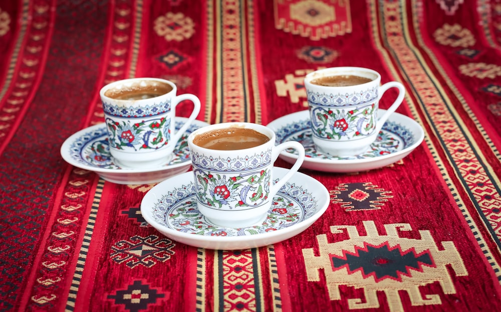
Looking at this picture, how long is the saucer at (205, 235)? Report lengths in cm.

12.0 centimetres

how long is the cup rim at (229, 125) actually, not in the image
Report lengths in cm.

5.7 centimetres

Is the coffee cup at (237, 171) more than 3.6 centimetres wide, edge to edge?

yes

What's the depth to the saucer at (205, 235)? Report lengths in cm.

56.4 centimetres

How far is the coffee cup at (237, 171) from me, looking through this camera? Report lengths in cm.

55.7 centimetres

